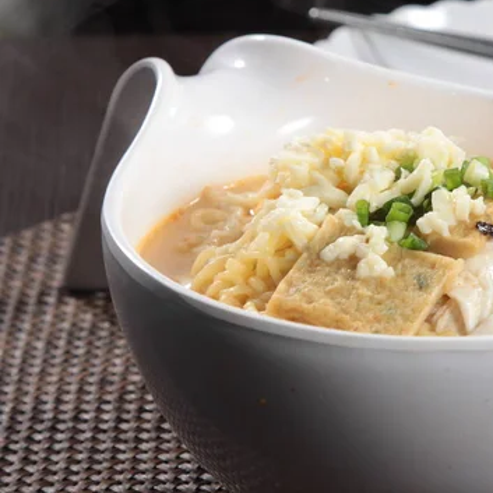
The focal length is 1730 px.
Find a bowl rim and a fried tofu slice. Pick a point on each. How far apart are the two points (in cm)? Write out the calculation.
Bowl rim: at (475, 341), depth ≈ 44.4 cm
Fried tofu slice: at (362, 295), depth ≈ 48.5 cm
Gap across the image ≈ 3.2 cm
Depth gap = 48.5 - 44.4 = 4.1 cm
Total distance = √(gap across the image² + depth gap²) = √(3.2² + 4.1²) = 5.2 cm
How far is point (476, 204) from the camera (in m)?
0.513
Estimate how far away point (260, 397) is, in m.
0.462
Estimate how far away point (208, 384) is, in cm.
47.0
